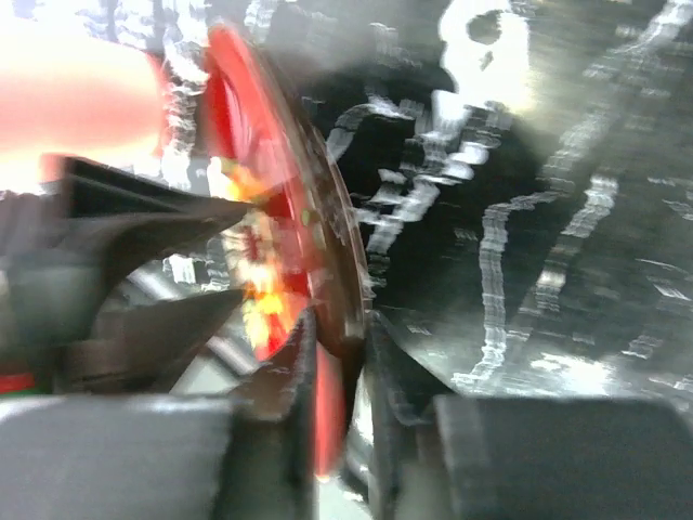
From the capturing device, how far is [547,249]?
0.441ft

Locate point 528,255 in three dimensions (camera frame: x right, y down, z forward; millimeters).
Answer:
(58, -3, 138)

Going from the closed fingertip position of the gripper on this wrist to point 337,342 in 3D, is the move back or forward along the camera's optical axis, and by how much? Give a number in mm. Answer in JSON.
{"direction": "back", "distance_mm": 38}

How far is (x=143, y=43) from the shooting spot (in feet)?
0.766

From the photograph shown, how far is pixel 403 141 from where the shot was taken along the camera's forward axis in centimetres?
15.5

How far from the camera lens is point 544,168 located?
12.9cm

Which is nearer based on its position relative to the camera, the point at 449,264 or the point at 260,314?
the point at 449,264

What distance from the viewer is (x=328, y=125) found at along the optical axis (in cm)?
17.3

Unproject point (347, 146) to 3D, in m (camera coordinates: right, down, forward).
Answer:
(-0.002, -0.047, 0.170)

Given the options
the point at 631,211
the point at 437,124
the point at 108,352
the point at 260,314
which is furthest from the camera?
the point at 260,314

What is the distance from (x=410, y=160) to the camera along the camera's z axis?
0.155m

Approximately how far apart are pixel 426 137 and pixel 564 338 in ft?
0.271

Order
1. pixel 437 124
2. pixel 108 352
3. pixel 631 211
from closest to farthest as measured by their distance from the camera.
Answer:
pixel 631 211 < pixel 437 124 < pixel 108 352

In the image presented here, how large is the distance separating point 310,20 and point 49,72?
0.403ft

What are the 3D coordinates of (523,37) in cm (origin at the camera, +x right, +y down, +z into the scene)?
(5.1, -6.6, 12.3)

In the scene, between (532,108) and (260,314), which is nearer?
(532,108)

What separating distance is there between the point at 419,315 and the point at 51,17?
12.71 inches

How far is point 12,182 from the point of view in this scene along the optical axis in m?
0.198

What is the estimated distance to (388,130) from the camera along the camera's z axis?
0.157 meters

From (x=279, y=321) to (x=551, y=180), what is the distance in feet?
0.449

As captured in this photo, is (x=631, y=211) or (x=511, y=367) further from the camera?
(x=511, y=367)

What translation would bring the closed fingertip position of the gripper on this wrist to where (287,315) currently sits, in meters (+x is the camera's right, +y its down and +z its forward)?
(-0.028, 0.005, 0.052)

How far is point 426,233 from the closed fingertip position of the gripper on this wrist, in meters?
0.044

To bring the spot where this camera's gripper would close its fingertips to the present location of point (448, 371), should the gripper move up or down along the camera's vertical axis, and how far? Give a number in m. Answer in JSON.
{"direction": "down", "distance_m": 0.023}

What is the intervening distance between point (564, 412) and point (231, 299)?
0.198 metres

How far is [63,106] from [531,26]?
200 millimetres

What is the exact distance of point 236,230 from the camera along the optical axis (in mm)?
218
